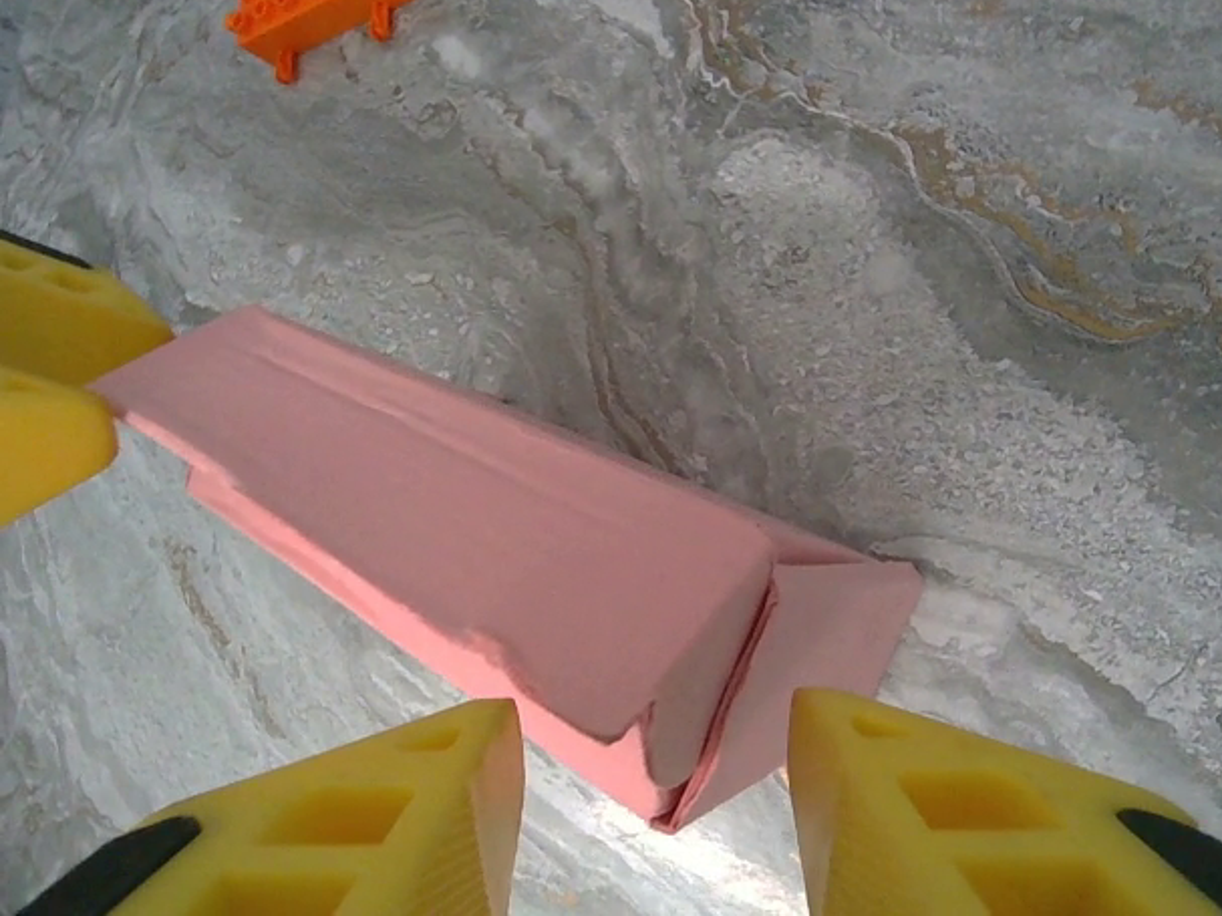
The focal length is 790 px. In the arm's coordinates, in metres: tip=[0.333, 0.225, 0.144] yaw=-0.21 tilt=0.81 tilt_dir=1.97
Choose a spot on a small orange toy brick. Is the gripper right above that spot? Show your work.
Small orange toy brick: at (325, 1)
Where the gripper would land: (698, 718)
Offset right in the image ≈ -0.212 m
Offset up in the image ≈ 0.262 m
Image right, in the arm's axes = (cos(yaw), sin(yaw)) = (cos(-0.21), sin(-0.21)) = (0.978, -0.208)
Image up, in the arm's axes = (-sin(yaw), cos(yaw)) = (0.208, 0.978)
Move = offset right × image right + offset up × image up = -0.212 × (0.978, -0.208) + 0.262 × (0.208, 0.978) = (-0.153, 0.300) m
Target = tip + move = (0.333, 0.225) + (-0.153, 0.300) = (0.180, 0.525) m
Distance to move = √((-0.153)² + 0.300²) = 0.337 m
Lined up (within 0.02 m)? 0.337 ≥ 0.02, so no
